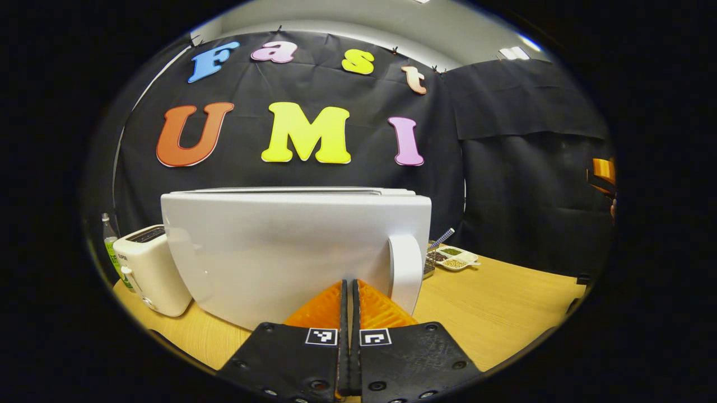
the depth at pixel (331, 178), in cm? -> The depth is 64.3 centimetres.
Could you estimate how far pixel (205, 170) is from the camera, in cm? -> Approximately 43.6 centimetres.
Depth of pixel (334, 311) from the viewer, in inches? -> 3.6 inches or so.
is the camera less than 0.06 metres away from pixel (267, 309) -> No.
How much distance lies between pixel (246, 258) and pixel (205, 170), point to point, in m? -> Best guess: 0.556 metres.
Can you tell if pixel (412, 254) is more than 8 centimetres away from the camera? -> Yes.
